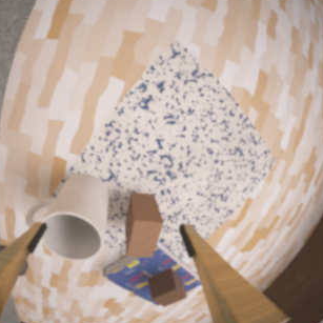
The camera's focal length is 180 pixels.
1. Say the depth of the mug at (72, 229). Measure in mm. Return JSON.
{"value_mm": 222}
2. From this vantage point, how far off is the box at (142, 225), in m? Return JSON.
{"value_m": 0.210}
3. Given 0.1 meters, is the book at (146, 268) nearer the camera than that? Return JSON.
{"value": false}
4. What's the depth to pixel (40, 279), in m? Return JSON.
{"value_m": 0.306}
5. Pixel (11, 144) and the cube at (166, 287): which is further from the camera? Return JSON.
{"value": "cube at (166, 287)"}
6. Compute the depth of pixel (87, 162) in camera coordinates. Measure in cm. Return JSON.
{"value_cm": 24.6}
